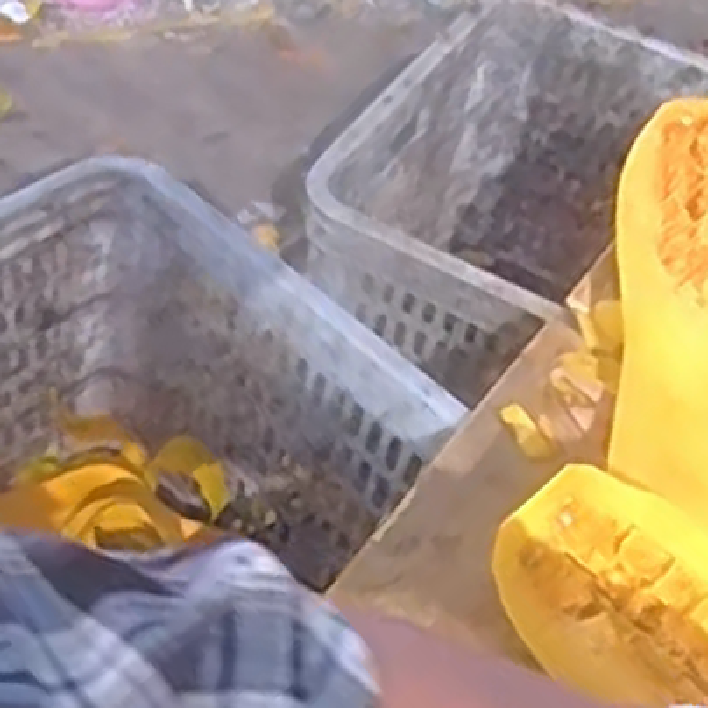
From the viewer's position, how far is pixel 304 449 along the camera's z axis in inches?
33.31

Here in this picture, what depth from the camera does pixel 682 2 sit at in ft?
5.677

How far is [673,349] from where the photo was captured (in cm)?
72.1

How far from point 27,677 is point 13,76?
1.307 metres

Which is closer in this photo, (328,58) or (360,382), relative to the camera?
(360,382)

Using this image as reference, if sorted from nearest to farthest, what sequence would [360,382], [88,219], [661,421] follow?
[661,421]
[360,382]
[88,219]

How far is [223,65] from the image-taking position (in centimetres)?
149.3

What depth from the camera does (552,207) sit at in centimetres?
122.5

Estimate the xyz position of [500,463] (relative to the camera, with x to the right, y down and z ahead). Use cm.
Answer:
(7.9, 6.0, 69.8)

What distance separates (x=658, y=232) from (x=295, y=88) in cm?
78.5

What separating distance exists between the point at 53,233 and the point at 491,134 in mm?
514

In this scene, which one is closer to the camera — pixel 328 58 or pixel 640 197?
pixel 640 197

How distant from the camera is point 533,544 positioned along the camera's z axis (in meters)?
0.587

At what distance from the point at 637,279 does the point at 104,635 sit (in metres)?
0.571

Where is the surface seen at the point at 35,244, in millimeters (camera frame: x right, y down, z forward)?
(-213, -73, 825)

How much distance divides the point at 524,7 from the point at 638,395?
51.3cm

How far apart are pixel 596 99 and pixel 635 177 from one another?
31.5 cm

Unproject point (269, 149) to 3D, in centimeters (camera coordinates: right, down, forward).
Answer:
(-9.8, -23.2, 142.4)

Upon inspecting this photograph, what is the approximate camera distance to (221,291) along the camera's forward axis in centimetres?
84.0

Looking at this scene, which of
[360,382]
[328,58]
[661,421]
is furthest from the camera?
[328,58]

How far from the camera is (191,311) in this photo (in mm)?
885

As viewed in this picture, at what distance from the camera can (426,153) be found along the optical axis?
3.627 feet
